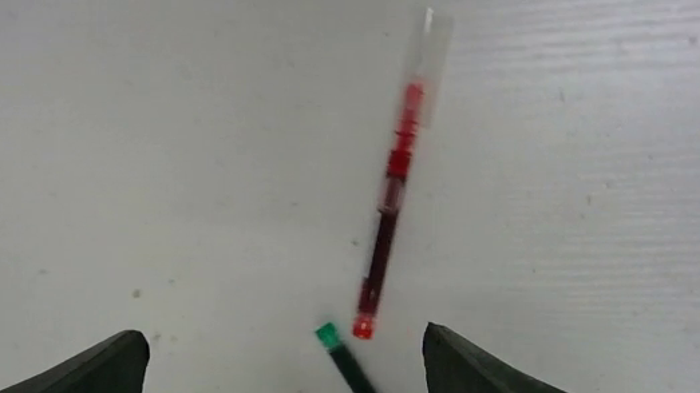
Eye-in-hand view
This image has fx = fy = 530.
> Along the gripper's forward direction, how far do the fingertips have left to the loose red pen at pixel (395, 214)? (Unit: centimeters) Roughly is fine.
9
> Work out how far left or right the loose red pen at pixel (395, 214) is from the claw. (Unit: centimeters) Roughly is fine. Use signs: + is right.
5
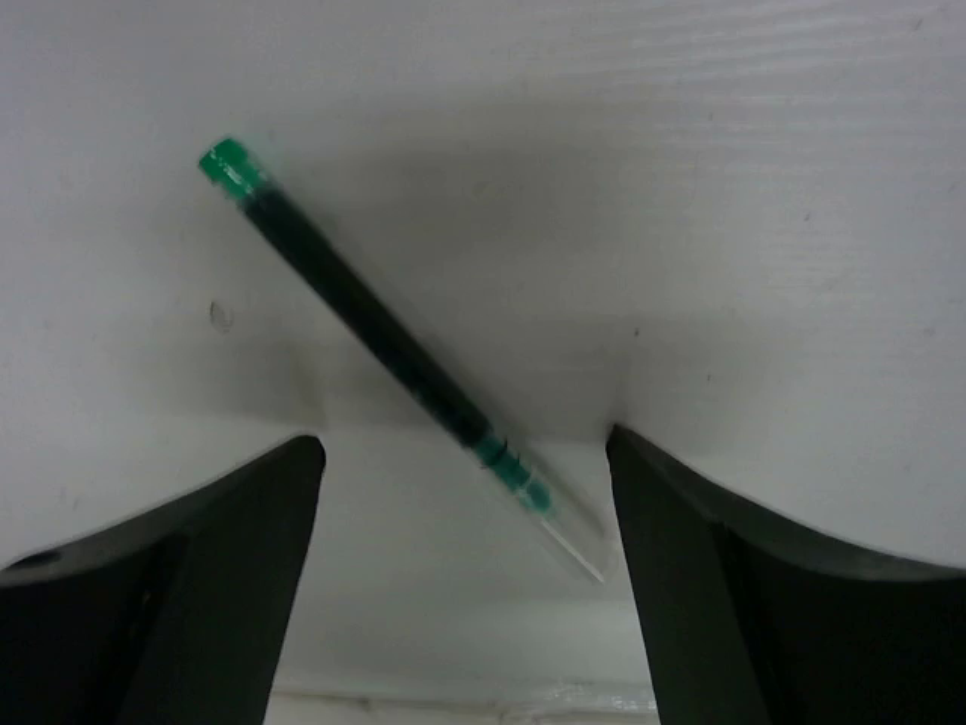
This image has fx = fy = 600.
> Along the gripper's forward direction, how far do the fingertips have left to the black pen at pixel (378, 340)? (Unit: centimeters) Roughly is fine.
1
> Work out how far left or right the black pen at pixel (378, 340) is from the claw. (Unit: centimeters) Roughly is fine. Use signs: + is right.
-2
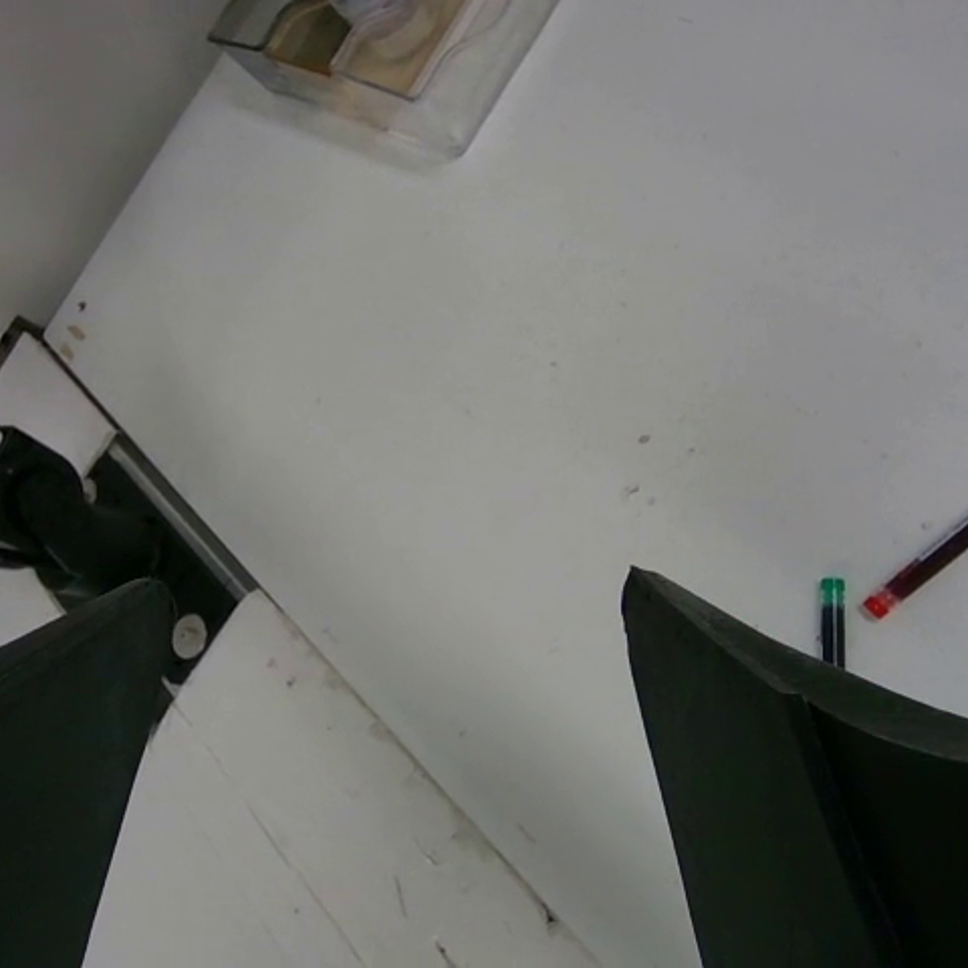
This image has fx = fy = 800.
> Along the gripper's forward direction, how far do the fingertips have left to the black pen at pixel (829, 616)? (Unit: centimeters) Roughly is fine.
9
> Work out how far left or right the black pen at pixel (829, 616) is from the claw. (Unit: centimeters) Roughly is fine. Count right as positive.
18
